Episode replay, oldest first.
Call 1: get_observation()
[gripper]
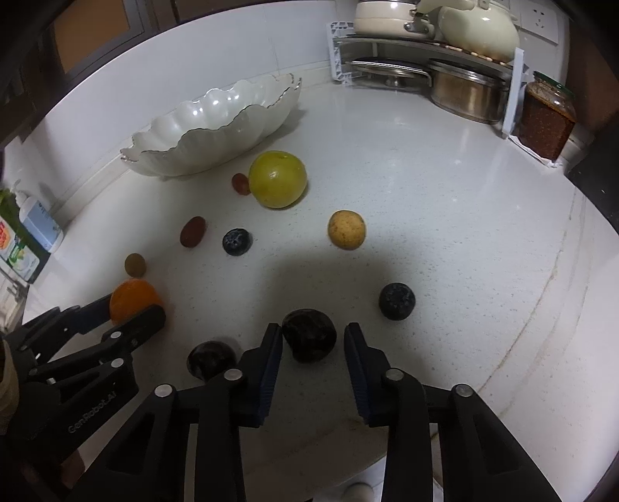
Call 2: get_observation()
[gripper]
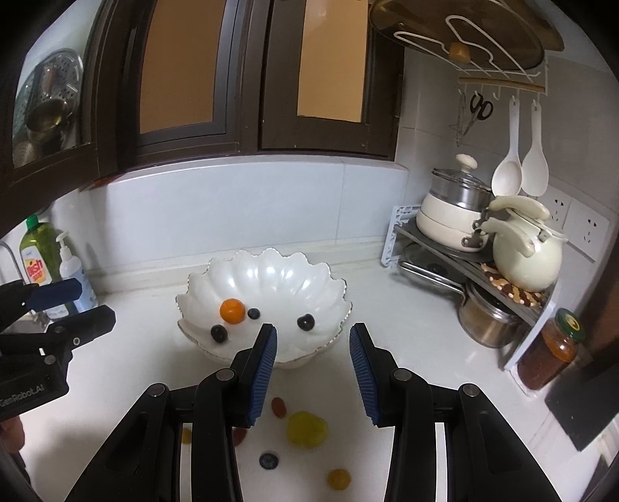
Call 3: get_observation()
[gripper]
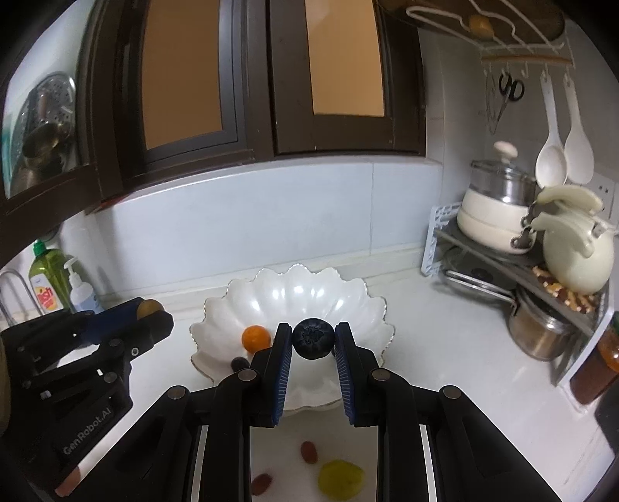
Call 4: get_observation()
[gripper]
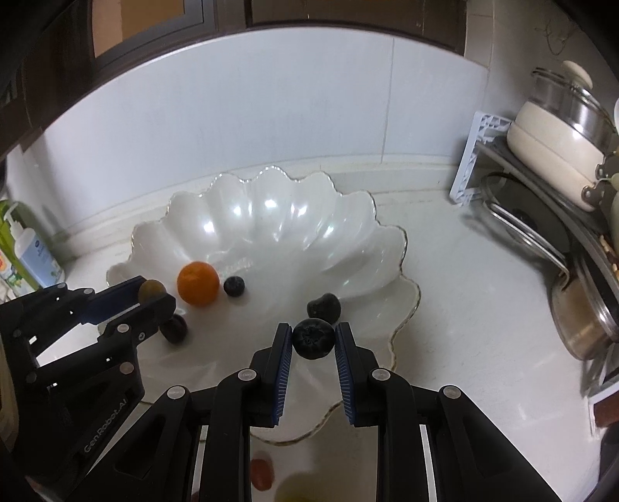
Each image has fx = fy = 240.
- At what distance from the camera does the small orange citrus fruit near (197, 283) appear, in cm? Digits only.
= 20.6
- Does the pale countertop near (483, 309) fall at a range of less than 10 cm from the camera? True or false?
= False
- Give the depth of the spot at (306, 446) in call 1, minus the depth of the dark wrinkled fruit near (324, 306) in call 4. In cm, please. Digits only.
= -10.1
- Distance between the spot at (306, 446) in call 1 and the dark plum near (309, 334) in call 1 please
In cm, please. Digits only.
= 6.3
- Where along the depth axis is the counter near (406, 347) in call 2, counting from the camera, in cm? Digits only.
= 37.5
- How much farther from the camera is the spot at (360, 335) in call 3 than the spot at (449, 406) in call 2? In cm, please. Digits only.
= 27.7
